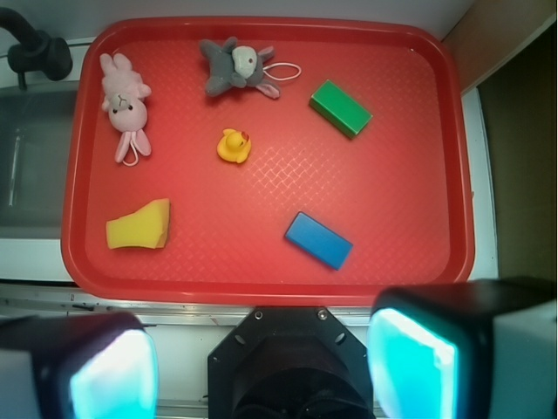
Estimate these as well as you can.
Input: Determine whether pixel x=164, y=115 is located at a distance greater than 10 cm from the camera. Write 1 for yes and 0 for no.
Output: 1
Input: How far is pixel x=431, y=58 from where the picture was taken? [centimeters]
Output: 30.8 cm
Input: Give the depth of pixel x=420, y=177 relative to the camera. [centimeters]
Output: 29.6 cm
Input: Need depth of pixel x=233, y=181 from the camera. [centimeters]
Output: 29.0 cm
